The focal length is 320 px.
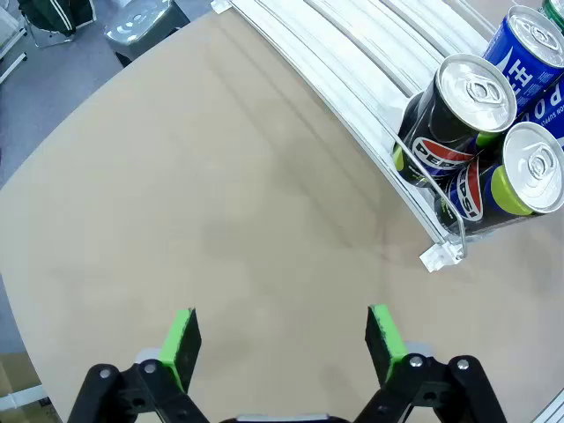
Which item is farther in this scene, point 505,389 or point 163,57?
point 163,57

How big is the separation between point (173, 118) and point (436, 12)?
321 mm

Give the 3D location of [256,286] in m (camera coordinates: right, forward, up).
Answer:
(-0.023, 0.260, -0.061)

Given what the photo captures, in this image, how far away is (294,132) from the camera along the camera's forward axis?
28.1 cm

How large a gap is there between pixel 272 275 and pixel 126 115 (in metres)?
0.233

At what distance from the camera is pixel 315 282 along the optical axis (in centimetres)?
25.6

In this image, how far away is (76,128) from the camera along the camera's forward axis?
315mm

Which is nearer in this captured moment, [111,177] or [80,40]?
[111,177]

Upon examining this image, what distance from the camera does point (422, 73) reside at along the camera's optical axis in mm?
273

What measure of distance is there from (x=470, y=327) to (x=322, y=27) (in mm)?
327

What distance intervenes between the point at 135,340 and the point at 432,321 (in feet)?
0.887

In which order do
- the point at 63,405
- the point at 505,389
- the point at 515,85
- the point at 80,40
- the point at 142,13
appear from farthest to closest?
1. the point at 80,40
2. the point at 142,13
3. the point at 63,405
4. the point at 505,389
5. the point at 515,85

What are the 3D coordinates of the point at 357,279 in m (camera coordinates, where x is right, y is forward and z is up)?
(0.061, 0.252, -0.054)

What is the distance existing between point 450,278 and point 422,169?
11.5 centimetres

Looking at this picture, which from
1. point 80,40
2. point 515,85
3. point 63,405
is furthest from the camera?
point 80,40

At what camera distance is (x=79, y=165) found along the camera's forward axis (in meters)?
0.305

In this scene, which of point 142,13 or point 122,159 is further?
point 142,13

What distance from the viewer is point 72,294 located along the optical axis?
0.914ft

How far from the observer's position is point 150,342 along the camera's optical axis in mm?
261

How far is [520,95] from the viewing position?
159mm

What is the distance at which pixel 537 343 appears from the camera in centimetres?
21.8

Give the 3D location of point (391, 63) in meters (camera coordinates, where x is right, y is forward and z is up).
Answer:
(0.108, 0.278, 0.149)

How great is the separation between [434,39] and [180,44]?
0.934ft
